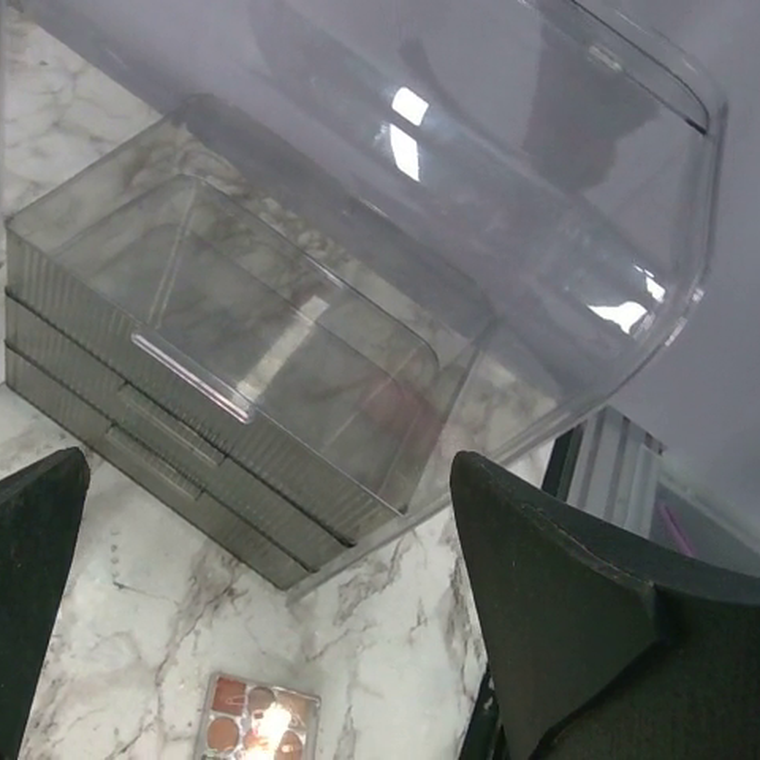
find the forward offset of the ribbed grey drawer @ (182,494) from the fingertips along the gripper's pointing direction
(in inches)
Approximately 4.8 inches.

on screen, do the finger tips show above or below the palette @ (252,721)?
Above.

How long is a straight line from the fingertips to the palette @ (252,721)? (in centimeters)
Approximately 28.6 centimeters.

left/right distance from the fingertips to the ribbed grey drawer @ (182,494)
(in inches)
2.6 inches to the left.

